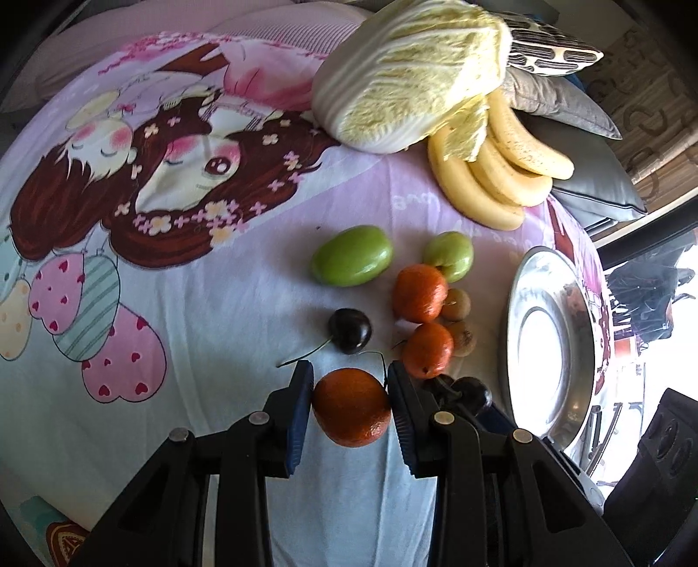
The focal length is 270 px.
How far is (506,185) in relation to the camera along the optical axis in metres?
0.20

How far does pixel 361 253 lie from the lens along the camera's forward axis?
0.510ft

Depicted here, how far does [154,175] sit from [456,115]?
22.6 cm

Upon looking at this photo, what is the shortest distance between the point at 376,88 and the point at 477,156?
0.11m

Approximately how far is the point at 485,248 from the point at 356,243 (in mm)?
157

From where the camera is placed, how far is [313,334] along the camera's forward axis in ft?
0.52

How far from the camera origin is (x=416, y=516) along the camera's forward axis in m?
0.14

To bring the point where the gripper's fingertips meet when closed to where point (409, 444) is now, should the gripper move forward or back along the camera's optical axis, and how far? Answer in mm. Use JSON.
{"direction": "back", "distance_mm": 55}

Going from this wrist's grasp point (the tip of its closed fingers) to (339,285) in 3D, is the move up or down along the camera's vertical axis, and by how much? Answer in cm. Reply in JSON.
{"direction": "up", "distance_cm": 4.3}

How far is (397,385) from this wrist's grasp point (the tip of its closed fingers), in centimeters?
3.6

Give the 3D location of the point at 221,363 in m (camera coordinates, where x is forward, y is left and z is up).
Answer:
(0.135, 0.071, -0.035)

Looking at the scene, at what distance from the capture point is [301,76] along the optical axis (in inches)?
8.77

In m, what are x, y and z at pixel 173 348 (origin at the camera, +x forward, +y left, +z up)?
(0.127, 0.099, -0.027)

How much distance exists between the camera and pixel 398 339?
17.8 cm

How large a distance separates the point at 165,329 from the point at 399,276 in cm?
15.0

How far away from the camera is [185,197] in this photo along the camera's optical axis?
152mm

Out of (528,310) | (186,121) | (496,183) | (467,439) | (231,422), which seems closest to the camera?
(467,439)

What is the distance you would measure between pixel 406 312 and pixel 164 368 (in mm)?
151

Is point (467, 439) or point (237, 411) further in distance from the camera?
point (237, 411)

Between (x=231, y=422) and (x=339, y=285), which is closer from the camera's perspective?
(x=231, y=422)

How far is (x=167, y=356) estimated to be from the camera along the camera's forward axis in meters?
0.12

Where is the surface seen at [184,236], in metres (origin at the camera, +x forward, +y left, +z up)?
(0.144, 0.104, 0.041)

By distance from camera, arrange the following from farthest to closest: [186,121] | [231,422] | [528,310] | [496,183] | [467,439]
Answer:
[528,310], [496,183], [186,121], [231,422], [467,439]

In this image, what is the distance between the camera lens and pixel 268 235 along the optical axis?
0.17 m

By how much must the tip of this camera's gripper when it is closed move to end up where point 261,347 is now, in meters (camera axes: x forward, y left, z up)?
(0.015, 0.049, 0.008)

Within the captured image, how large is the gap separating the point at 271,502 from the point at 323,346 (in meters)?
0.10
